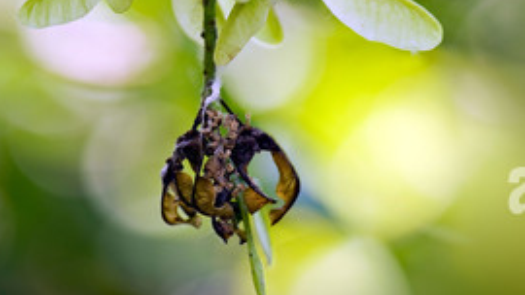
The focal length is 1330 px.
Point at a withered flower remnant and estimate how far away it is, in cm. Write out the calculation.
Pixel: (222, 175)
Edges: (162, 183), (292, 165)
Apparent size = √((292 - 162)² + (183 - 165)²) = 131 px
Real size ≈ 2.1 cm
Depth = focal length × real size / apparent size = 1330 × 2.1 / 131 = 21.3 cm
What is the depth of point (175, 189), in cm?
21.7
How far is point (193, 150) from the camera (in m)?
0.215
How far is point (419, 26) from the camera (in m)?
0.228
